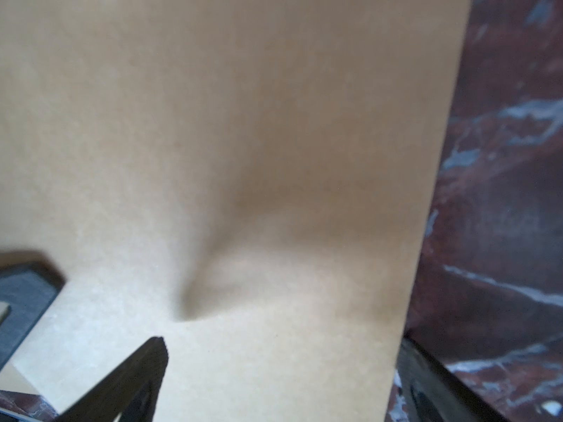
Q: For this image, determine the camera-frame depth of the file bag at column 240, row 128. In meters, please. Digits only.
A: 0.071
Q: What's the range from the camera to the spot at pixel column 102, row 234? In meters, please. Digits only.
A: 0.095
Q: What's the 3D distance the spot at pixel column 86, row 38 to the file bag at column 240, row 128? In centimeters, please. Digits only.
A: 4.8
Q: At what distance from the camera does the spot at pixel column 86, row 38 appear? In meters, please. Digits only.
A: 0.066
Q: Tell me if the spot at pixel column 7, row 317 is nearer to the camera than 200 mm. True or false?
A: True.
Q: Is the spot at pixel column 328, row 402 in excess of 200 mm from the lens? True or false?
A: False.
